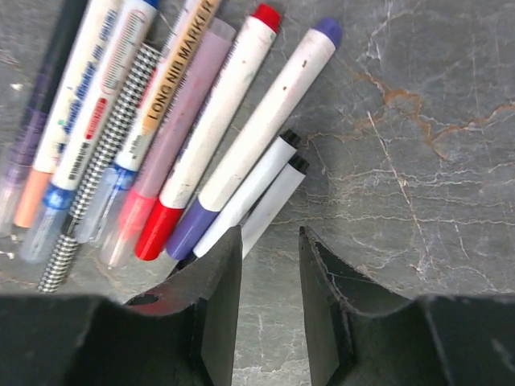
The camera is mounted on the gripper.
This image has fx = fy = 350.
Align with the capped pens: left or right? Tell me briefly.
Easy: left.
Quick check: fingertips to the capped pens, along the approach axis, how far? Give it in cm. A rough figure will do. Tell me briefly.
Approximately 3cm.
